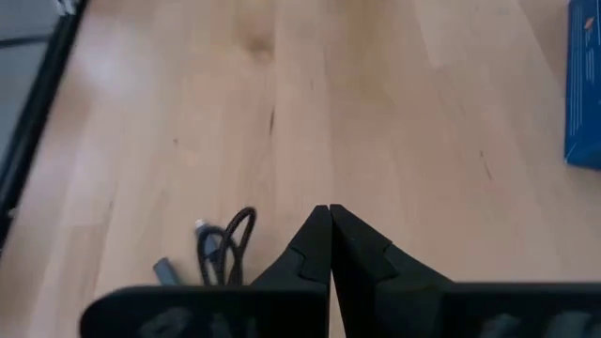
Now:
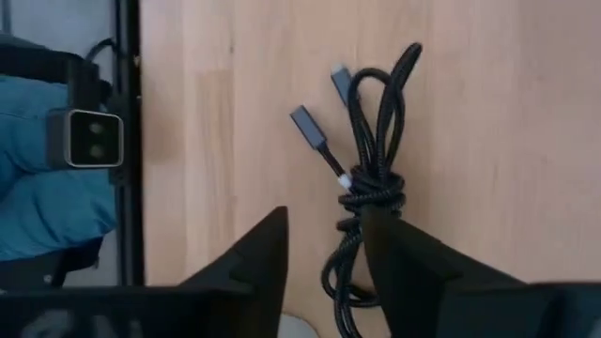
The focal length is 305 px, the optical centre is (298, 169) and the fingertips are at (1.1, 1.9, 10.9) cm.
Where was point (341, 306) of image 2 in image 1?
out of view
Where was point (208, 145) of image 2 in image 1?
[64, 301]
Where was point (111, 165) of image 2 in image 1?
out of view
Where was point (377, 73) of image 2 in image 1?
[217, 231]
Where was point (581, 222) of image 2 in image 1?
out of view
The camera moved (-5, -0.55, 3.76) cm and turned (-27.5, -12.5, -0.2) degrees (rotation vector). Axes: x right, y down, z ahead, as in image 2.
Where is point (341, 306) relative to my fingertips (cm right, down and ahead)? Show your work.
Same point in image 1: out of view, so can't triangulate
Estimated depth ≈ 19.5 cm
Right of the camera = (x - centre x) * depth / focal length = (341 - 298) * 19.5 / 305 = 2.7 cm
Down from the camera = (y - centre y) * depth / focal length = (306 - 169) * 19.5 / 305 = 8.8 cm
From the fingertips = (right, down, depth) - fingertips = (2.7, 8.8, 19.5) - (1.1, 1.9, 10.9) = (1.6, 6.9, 8.6) cm
Between the fingers? no
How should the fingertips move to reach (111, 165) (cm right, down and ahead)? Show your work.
Same point in image 1: out of view, so can't triangulate
Estimated depth ≈ 24.7 cm
Right of the camera ≈ -15.4 cm
Down from the camera ≈ -0.3 cm
From the fingertips = (right, down, depth) - fingertips = (-15.4, -0.3, 24.7) - (1.1, 1.9, 10.9) = (-16.5, -2.2, 13.8) cm
Between the fingers? no
